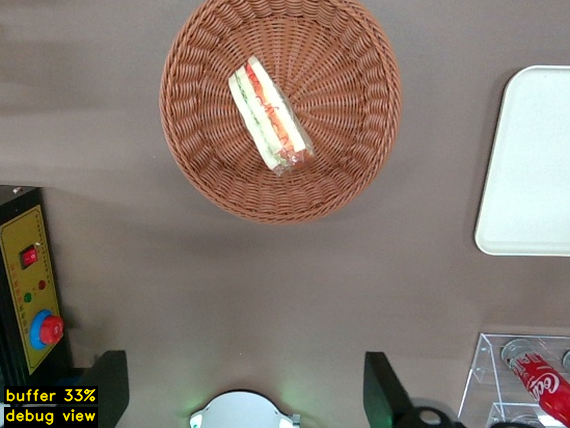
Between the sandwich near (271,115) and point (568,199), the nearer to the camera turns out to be the sandwich near (271,115).
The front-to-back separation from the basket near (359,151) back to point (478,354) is 140 millimeters.
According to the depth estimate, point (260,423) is 656 millimeters from the camera.
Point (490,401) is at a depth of 710 millimeters.
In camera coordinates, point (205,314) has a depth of 657 millimeters.
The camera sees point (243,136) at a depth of 546 millimeters.
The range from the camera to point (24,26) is 512 millimeters.
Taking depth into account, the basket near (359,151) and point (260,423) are 469 millimeters apart.
